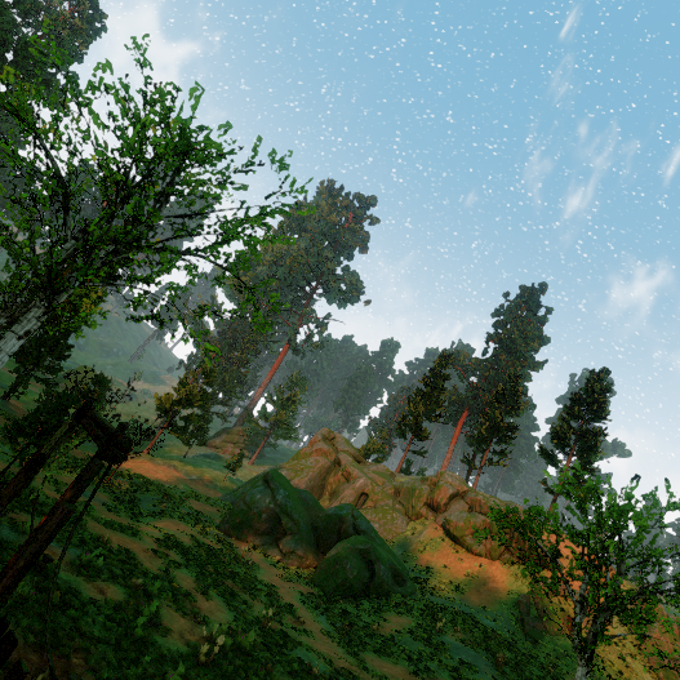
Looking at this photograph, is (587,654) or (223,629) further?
(587,654)

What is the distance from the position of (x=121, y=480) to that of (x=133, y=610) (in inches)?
890

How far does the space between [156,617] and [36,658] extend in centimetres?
451

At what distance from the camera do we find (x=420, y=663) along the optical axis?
1792cm

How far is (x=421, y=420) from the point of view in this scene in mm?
47814

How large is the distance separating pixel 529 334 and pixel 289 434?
41126mm

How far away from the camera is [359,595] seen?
24.6m

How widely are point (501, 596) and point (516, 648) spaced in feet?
13.6

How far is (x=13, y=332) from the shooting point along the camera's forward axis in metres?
13.8

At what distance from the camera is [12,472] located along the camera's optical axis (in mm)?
18711

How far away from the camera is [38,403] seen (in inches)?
1897

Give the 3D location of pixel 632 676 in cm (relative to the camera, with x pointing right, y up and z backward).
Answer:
(1623, -1868, -2376)

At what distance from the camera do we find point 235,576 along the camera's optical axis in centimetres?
1945

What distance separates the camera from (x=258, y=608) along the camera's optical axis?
16.9 metres

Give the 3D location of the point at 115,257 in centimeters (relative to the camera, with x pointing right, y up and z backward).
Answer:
(-872, 321, -1574)

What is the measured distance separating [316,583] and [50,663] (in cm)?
2071

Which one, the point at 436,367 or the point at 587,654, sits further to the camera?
the point at 436,367

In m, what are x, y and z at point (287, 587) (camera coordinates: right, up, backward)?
(-2.86, -13.28, -22.37)

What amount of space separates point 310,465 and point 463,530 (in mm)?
15866

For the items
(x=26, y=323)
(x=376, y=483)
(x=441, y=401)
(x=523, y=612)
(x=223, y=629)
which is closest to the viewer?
(x=223, y=629)

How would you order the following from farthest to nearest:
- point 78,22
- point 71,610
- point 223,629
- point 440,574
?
point 78,22 > point 440,574 > point 223,629 > point 71,610

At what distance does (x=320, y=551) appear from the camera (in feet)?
94.2

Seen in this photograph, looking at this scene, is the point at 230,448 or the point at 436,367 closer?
the point at 436,367
